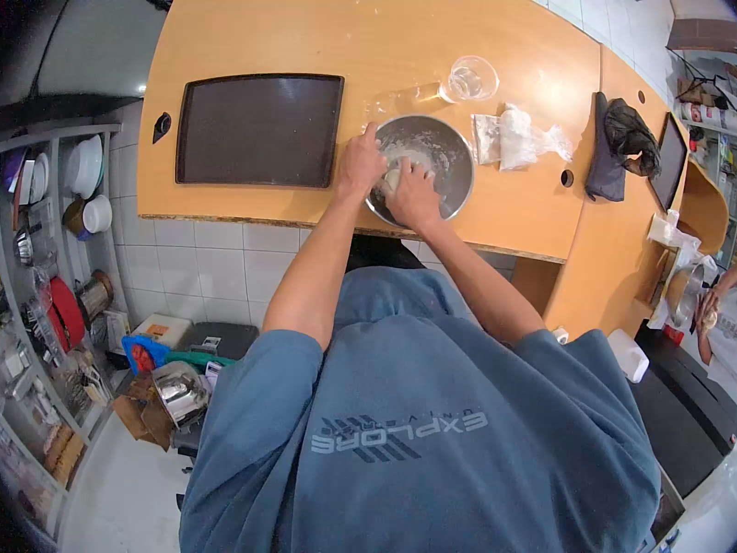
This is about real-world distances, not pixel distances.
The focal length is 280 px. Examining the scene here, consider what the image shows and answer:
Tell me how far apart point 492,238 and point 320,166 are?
445mm

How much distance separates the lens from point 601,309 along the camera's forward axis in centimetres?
73.2

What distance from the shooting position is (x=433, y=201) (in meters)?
0.471

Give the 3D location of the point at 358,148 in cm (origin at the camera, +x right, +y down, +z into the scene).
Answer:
(-1.9, -21.2, 43.6)

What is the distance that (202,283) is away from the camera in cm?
144.9

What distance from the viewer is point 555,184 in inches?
22.72

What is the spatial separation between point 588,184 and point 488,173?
0.314 meters

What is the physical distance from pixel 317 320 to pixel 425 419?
156 millimetres

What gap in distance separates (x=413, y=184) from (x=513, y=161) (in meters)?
0.255

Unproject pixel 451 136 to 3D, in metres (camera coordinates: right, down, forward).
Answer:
(0.155, -0.268, 0.478)

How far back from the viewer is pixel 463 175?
1.704 ft

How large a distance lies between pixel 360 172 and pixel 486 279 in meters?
0.259

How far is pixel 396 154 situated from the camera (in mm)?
544

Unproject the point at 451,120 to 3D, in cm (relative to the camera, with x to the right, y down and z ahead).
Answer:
(17.5, -33.9, 52.7)

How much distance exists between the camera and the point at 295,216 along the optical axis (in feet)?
1.921

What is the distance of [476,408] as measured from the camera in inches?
8.61

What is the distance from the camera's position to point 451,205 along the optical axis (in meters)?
0.549
